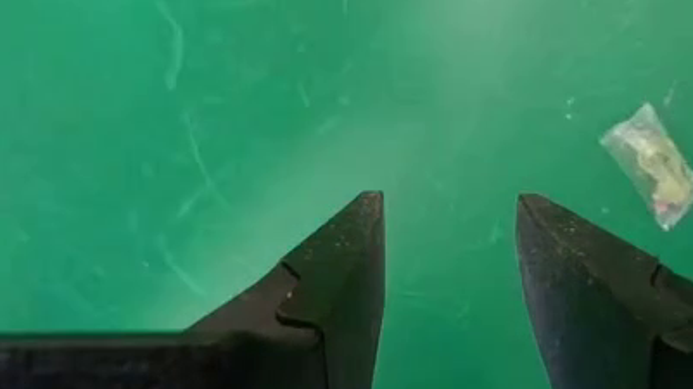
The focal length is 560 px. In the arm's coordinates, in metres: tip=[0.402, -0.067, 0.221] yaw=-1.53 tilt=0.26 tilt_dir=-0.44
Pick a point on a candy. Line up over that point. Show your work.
Candy: at (652, 166)
Going straight down, the gripper lands at: (374, 108)
Gap right in the picture ≈ 0.174 m
Gap up in the picture ≈ -0.039 m
Picture right, in the arm's axes = (cos(yaw), sin(yaw)) = (cos(-1.53), sin(-1.53)) = (0.041, -0.999)
Picture up, in the arm's axes = (-sin(yaw), cos(yaw)) = (0.999, 0.041)
Move = gap right × picture right + gap up × picture up = 0.174 × (0.041, -0.999) + (-0.039) × (0.999, 0.041) = (-0.032, -0.175) m
Target = tip + move = (0.402, -0.067) + (-0.032, -0.175) = (0.370, -0.242) m
Distance to move = √((-0.032)² + (-0.175)²) = 0.178 m
Already lined up (within 0.02 m)? 0.178 ≥ 0.02, so no
